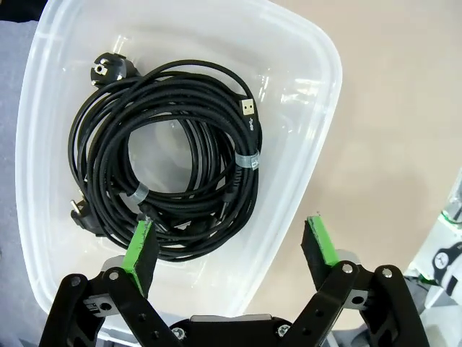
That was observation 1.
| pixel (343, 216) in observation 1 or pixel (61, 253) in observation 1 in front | pixel (61, 253) in observation 1 |
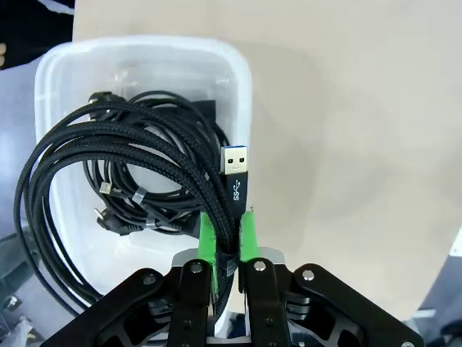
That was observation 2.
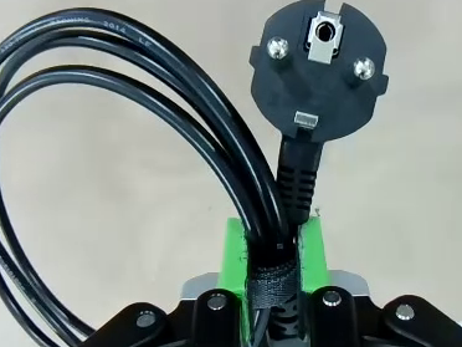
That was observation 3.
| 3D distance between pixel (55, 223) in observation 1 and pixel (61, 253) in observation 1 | 43 millimetres |
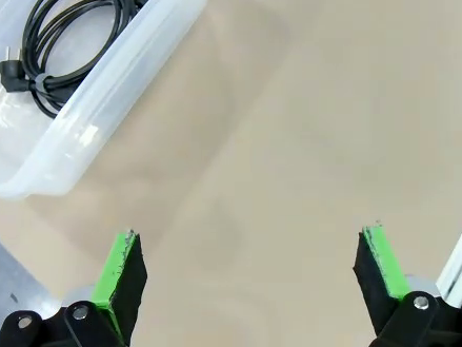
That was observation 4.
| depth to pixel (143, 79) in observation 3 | 301 millimetres |
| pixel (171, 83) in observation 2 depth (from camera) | 329 millimetres |
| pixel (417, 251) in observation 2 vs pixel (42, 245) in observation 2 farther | pixel (417, 251) in observation 2 |
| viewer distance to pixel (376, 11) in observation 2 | 283 millimetres |
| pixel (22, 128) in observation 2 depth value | 1370 millimetres |
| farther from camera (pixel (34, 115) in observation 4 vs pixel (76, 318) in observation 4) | pixel (34, 115) in observation 4 |
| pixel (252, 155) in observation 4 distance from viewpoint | 388 millimetres |
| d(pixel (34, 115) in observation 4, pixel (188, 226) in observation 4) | 225 millimetres |
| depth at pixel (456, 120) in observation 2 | 314 millimetres |
